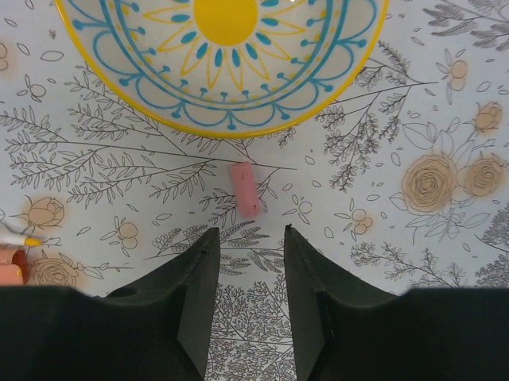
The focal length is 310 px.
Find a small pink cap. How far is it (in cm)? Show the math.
Pixel: (242, 176)
Edges: (240, 163), (251, 216)
Size in the image = √((251 - 240)² + (216 - 163)²) = 54 px
Physical size ≈ 3.3 cm
Depth = focal length × physical size / size in the image = 310 × 3.3 / 54 = 18.9 cm
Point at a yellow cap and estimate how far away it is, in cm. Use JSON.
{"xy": [30, 241], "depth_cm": 16.7}
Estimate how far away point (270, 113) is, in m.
0.13
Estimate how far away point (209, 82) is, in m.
0.15
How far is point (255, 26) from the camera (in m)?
0.16
